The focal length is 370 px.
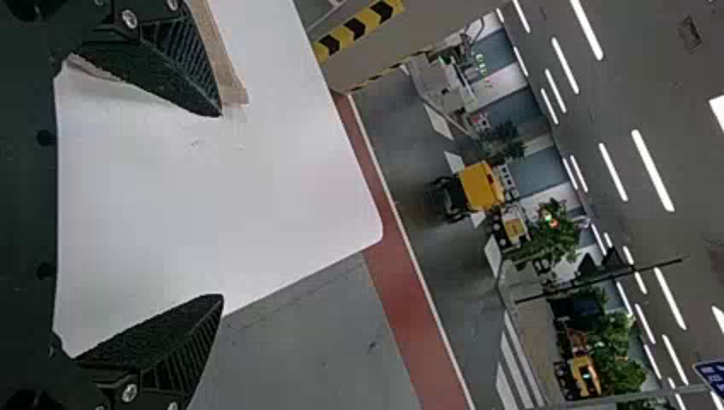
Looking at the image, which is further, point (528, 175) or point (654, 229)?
point (528, 175)

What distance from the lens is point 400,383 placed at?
2155 mm

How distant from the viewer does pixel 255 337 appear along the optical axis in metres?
1.361

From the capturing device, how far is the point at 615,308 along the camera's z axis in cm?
1085.4

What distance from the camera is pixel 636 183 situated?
6415mm

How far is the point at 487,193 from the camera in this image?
15.186ft

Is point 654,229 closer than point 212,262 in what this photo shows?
No

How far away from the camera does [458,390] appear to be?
9.505 feet

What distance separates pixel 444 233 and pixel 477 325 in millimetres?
1102

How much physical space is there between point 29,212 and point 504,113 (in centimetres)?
1181.4

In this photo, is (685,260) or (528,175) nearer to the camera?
(685,260)

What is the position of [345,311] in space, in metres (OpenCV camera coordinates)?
(-0.114, 0.568, 1.942)

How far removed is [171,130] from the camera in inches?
11.37

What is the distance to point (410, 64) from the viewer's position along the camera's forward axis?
6.602 m

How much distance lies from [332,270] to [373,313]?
0.423 m

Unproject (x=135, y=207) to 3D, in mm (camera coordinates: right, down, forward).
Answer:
(-150, 3, 239)

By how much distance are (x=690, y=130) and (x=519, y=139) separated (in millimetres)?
7266
